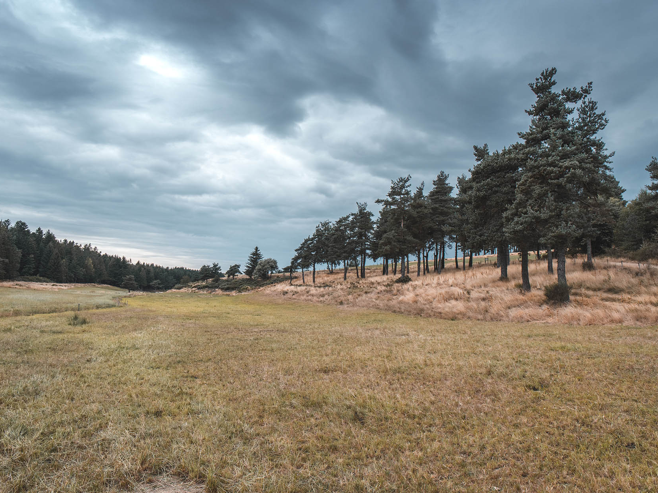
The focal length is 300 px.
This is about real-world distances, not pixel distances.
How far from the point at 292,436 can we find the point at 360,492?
5.43 ft

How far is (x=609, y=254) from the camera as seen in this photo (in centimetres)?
4953

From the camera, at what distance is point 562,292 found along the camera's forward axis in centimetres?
1916

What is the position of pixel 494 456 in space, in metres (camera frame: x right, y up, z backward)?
(2.53, -3.22, -4.68)

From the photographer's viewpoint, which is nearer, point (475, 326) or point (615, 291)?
point (475, 326)

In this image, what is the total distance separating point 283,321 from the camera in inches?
784

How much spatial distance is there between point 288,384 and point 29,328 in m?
14.5

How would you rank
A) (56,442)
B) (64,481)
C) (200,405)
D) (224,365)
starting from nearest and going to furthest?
(64,481) → (56,442) → (200,405) → (224,365)

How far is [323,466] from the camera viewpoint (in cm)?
436

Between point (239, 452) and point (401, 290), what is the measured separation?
92.5 ft

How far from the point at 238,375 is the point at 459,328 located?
39.3 feet

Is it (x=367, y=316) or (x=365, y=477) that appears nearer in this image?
(x=365, y=477)

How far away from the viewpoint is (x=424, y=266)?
187ft

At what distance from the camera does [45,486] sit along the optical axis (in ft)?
11.8

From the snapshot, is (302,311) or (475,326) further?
(302,311)

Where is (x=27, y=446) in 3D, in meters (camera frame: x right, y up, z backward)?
(-4.60, -3.06, -4.38)

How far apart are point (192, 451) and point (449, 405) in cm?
498

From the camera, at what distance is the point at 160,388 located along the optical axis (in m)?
7.18

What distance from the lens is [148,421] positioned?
17.8ft

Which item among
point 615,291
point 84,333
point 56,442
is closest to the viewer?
point 56,442

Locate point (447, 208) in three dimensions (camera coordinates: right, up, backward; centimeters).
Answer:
(1918, 613, -4945)

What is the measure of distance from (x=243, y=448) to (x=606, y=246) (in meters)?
66.7

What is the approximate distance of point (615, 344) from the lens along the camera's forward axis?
10276mm
